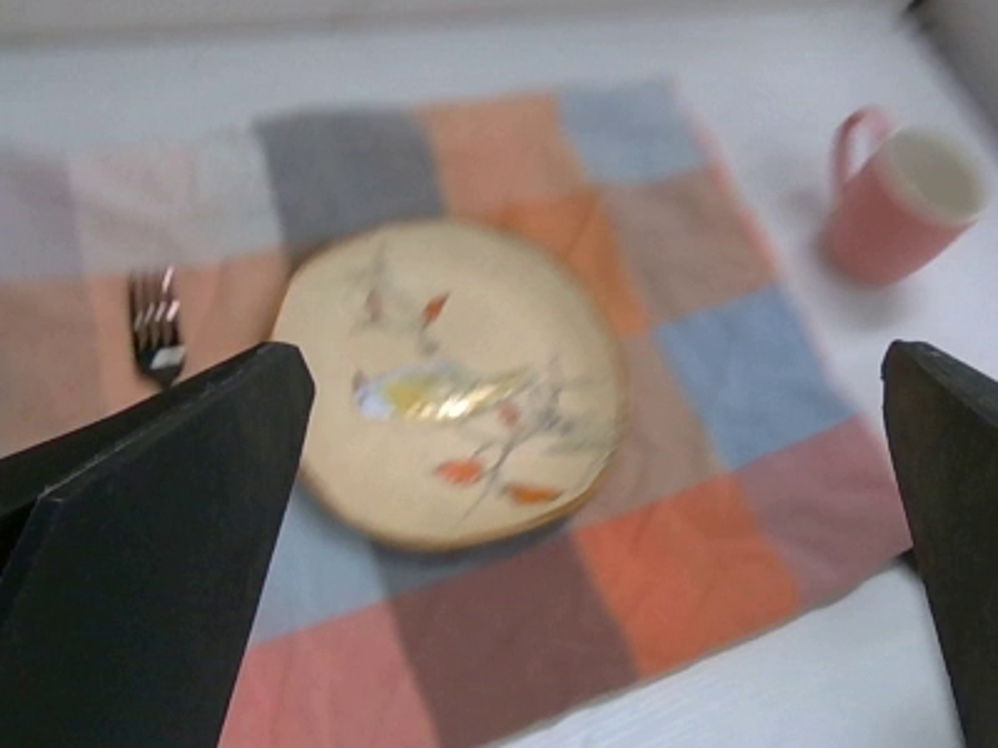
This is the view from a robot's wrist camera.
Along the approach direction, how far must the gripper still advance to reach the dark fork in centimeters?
Approx. 21 centimetres.
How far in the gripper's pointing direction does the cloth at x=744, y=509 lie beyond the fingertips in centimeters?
The cloth: 16 centimetres.
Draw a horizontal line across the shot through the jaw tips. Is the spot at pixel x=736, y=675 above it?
No.
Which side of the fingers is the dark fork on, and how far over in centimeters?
Estimate: 24 centimetres to the left.
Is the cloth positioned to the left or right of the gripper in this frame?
The answer is right.
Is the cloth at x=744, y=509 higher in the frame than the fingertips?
No.
